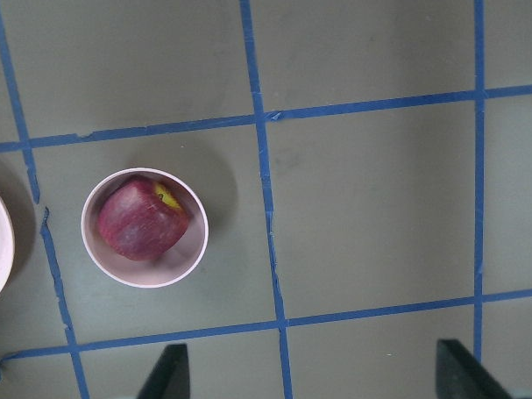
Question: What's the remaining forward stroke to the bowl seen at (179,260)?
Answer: I'd say 0.252 m.

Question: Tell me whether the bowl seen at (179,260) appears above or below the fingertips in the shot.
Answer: In the shot, the bowl seen at (179,260) is above the fingertips.

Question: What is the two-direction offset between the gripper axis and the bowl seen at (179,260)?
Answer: It's 0.116 m left and 0.026 m down in the gripper's frame.

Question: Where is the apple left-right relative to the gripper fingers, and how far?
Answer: That's 0.137 m left.

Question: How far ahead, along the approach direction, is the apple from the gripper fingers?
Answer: 0.208 m in the pointing direction.

